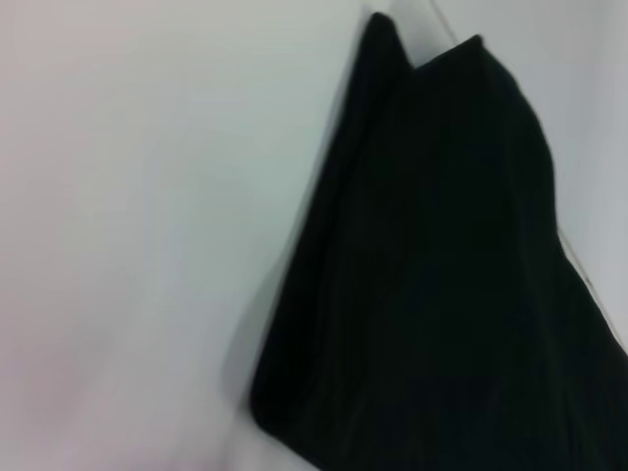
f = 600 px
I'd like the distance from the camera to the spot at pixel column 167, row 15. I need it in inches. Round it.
7
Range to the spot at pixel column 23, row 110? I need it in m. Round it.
0.15
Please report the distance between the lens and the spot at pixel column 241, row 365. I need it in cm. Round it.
20
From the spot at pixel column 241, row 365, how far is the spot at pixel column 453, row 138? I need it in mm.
163
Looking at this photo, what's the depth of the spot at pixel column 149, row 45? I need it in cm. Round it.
18
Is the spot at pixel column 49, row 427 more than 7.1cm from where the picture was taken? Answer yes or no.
yes
